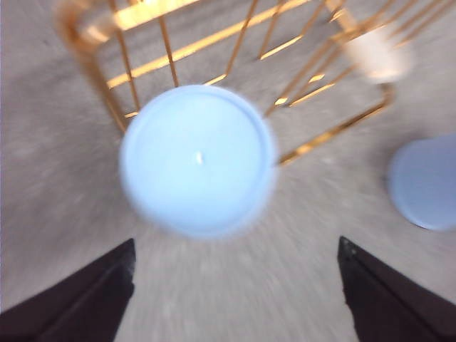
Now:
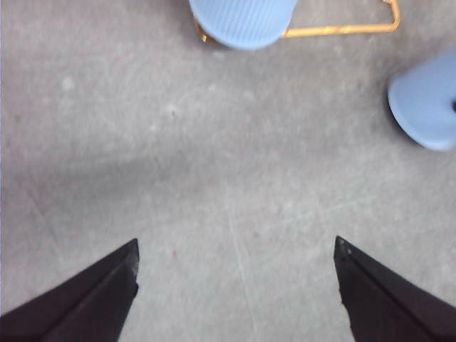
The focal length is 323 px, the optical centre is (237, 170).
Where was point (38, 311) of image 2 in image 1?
on the gripper
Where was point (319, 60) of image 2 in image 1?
[310, 182]
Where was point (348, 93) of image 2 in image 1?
[353, 207]
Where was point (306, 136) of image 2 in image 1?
[320, 278]
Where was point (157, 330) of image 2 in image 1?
out of view
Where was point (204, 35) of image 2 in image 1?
hidden
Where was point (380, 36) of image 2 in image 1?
[372, 122]
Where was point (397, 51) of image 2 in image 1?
[396, 131]
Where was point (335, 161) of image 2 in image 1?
hidden
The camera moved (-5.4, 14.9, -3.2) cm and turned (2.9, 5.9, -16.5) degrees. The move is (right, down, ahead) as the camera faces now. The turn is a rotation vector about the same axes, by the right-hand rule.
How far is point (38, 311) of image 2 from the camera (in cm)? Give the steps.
In image 1: it moves with the camera, so can't triangulate
Depth by eye: about 7.8 cm
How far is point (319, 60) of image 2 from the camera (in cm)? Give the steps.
In image 1: (310, 182)
Lens distortion: small
Without the rotation = (310, 182) rotated by (-2.9, -5.9, 16.5) degrees = (268, 213)
Shift in y = 213 - 60 = 153 px
Pixels from centre = 213 - 170 = 43 px
Depth = (focal length * move down - pixels from centre * move ahead) / shift = (323 * 14.9 - 43 * (-3.2)) / 153 = (4812.7 - (-137.6)) / 153 = 4950.3 / 153 = 32.4 cm
